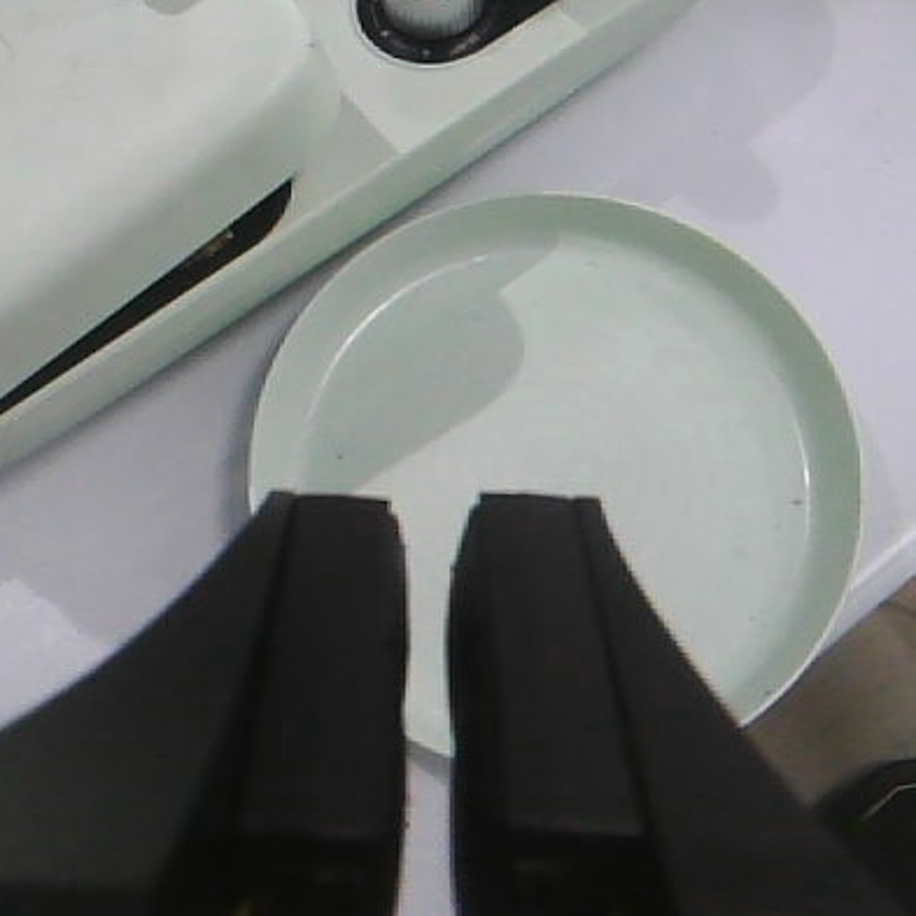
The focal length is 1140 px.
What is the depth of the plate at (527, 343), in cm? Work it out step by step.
Real size ≈ 18.5 cm
Edge pixels: (253, 497), (856, 436)
Apparent size = √((856 − 253)² + (497 − 436)²) = 606 px
Depth = focal length × real size ÷ apparent size = 1140 × 18.5 ÷ 606 = 34.8 cm
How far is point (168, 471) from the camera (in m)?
0.373
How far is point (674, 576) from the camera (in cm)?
34.5
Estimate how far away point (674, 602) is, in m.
0.342
